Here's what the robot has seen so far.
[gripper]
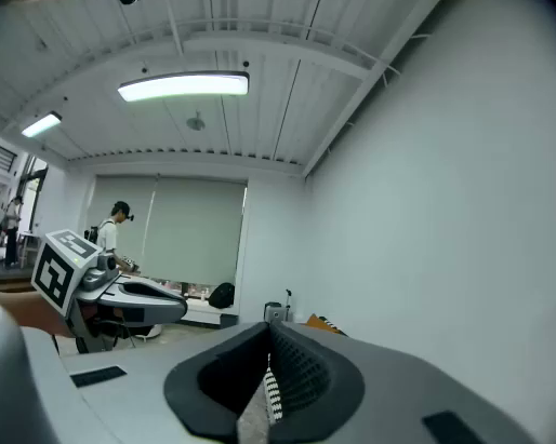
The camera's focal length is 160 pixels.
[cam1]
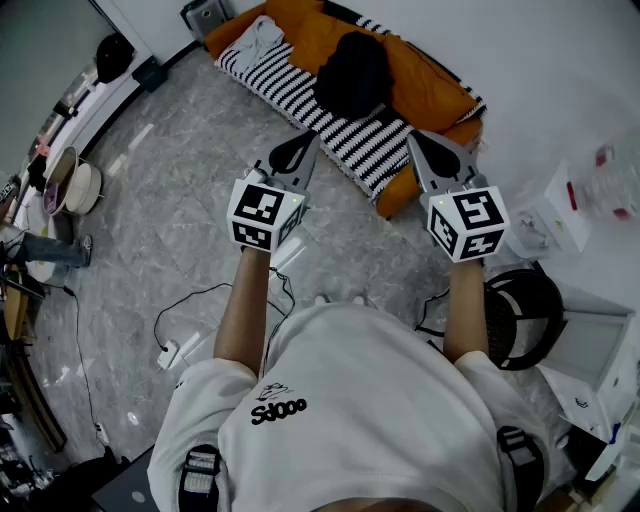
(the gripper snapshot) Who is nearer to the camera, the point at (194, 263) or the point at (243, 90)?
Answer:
the point at (243, 90)
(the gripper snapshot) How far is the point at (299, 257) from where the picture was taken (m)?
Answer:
roughly 2.95 metres
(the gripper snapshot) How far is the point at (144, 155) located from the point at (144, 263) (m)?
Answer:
roughly 2.31 metres
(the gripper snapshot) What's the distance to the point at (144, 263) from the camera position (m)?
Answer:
roughly 2.71 metres
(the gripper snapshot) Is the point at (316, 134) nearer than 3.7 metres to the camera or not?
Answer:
yes
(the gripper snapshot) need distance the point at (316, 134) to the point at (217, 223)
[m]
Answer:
roughly 2.35 metres
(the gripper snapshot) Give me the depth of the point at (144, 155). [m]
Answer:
roughly 2.81 metres
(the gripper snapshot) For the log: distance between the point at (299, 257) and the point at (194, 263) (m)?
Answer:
roughly 2.03 metres
